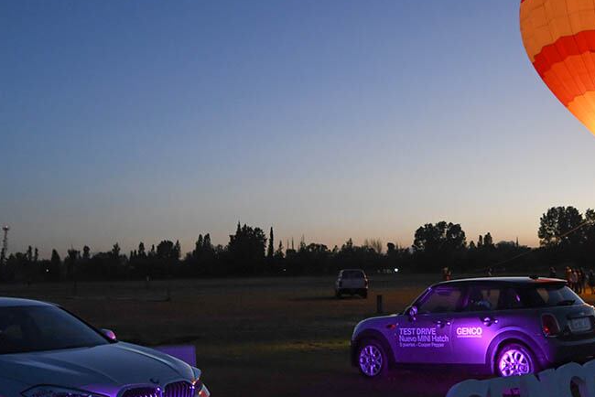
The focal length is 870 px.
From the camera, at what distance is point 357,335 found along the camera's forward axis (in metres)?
14.0

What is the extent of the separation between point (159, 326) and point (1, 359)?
63.5ft

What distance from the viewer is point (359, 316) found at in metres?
29.7

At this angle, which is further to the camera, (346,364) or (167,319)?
(167,319)

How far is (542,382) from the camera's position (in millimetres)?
8888

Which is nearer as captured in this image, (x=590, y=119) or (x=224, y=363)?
(x=224, y=363)

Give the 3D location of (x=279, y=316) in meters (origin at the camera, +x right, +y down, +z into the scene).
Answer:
(-0.64, 4.22, 31.09)

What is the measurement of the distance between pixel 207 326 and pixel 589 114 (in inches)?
662

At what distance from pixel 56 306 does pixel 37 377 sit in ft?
7.27

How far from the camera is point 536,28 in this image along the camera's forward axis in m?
32.0

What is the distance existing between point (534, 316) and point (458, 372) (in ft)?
5.93

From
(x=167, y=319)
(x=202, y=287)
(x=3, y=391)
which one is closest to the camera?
(x=3, y=391)

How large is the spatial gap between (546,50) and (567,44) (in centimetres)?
122

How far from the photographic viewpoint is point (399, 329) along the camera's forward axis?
44.6 ft

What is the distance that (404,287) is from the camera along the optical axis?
64990 mm

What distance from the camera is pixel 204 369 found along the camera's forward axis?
15160mm

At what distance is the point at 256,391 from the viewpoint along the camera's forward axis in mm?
12425

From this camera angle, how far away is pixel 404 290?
190 feet

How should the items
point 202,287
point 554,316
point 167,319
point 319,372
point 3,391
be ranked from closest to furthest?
point 3,391, point 554,316, point 319,372, point 167,319, point 202,287

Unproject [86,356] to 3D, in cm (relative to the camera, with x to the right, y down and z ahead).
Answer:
(-190, 142, 781)

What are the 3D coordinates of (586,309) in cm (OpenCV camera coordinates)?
(425, 164, 1273)

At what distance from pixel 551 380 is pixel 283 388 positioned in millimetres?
4713
